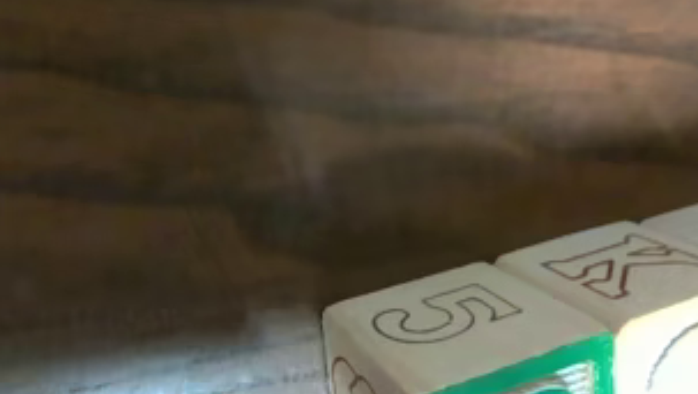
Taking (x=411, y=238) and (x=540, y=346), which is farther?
(x=411, y=238)

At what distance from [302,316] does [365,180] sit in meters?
0.02

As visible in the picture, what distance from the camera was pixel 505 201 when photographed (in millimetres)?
123

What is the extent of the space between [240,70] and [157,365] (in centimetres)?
4.3

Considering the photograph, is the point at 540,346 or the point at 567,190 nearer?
the point at 540,346

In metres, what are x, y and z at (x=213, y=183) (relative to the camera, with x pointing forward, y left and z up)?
(0.103, 0.019, 0.002)

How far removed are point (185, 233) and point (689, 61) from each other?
0.300 ft

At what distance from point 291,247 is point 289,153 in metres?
0.01

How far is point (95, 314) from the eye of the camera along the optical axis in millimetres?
101

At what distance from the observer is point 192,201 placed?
10.2 centimetres

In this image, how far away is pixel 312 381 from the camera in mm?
116

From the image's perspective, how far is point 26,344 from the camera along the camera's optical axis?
98 mm

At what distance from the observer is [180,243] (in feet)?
0.34

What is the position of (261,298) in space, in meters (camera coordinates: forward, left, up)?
(0.110, 0.013, -0.015)

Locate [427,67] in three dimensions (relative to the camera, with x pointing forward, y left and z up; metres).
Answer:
(0.112, -0.012, 0.019)

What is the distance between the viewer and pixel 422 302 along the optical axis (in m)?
0.11

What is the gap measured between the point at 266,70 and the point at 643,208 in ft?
0.24

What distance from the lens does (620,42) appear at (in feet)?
0.41

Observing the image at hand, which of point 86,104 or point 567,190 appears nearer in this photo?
point 86,104

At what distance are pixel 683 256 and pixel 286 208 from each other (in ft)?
0.20

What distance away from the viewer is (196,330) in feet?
0.35
